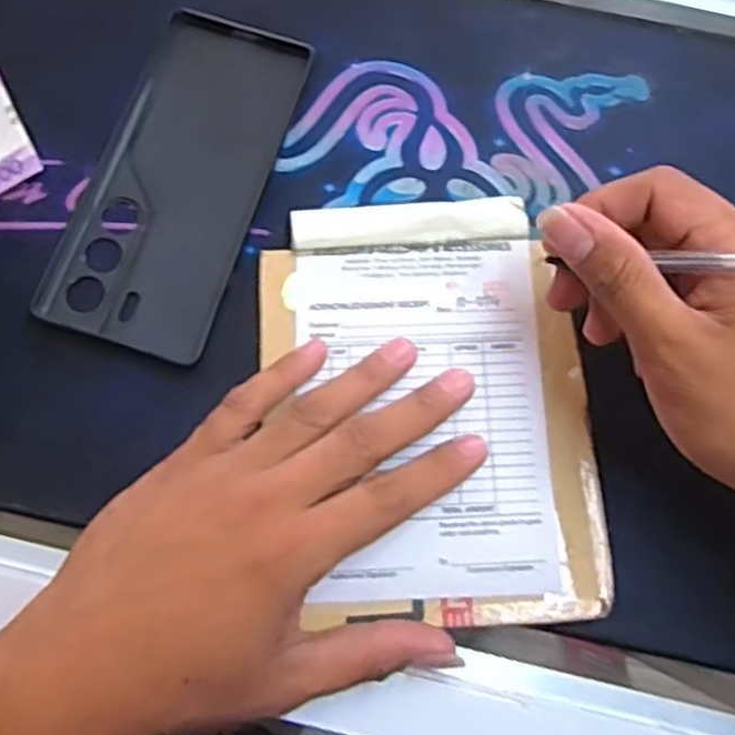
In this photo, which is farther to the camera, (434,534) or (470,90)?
(470,90)

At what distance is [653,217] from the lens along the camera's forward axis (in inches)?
11.18

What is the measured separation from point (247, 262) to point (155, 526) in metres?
0.118

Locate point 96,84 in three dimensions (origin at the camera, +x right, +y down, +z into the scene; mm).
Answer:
(-131, -137, 371)

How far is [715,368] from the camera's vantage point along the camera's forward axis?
27.0 centimetres

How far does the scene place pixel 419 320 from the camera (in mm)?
358

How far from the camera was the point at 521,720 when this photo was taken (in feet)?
1.108

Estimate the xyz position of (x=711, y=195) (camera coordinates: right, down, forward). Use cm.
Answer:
(12.3, -6.2, 28.0)

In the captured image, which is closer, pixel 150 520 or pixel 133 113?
pixel 150 520

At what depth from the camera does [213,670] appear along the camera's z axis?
29.7cm

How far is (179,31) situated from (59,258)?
126 mm

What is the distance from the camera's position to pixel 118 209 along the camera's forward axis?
0.364 m

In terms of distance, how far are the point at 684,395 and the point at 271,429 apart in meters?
0.152

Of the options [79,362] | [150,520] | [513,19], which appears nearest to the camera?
[150,520]

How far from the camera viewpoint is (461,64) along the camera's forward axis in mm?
387

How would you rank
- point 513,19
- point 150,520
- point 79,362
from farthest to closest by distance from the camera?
point 513,19 > point 79,362 > point 150,520

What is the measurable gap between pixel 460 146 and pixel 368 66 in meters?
0.062

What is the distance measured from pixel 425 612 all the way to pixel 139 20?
0.303 metres

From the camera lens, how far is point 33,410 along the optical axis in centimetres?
35.3

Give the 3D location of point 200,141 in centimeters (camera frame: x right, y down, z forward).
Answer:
(-7.9, -10.8, 36.9)

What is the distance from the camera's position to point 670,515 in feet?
1.116

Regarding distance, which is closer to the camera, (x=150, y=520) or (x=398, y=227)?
(x=150, y=520)

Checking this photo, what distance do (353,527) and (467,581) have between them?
2.33 inches
